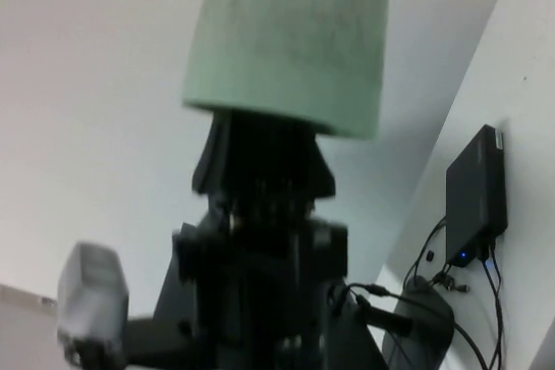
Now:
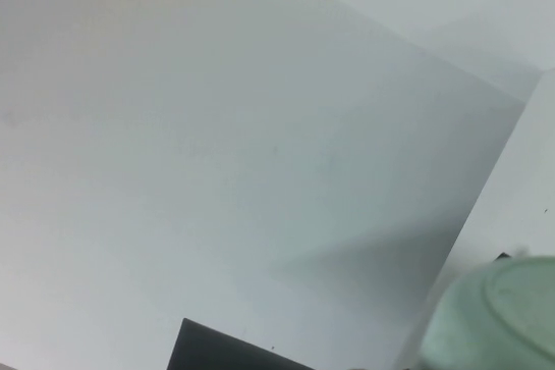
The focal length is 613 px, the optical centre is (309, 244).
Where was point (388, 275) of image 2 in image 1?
[379, 173]
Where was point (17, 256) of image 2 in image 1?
[17, 178]
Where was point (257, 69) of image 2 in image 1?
out of view
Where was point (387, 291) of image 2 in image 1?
[379, 189]
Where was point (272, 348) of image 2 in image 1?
hidden
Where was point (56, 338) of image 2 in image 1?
[64, 257]
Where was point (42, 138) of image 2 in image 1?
[27, 57]
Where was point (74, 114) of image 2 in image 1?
[56, 31]
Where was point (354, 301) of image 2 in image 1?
[348, 201]
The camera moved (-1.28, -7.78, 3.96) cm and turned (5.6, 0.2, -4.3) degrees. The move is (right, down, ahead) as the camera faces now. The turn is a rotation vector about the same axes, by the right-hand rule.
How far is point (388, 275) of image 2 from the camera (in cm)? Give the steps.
Match in image 1: (379, 173)
Lens distortion: small
Corrected for the turn = (379, 173) rotated by (-5.6, -0.2, 4.3) degrees = (379, 239)
Shift in y = 239 - 275 = -36 px
Pixels from centre = 239 - 244 = -5 px
Depth = (focal length * move down - pixels from centre * move ahead) / shift = (613 * (-7.78) - (-5) * 3.96) / (-36) = (-4769.14 - (-19.8)) / (-36) = -4749.34 / (-36) = 131.9 cm
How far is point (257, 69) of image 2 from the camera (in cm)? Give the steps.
Match in image 1: out of view, so can't triangulate
Depth: about 119.8 cm
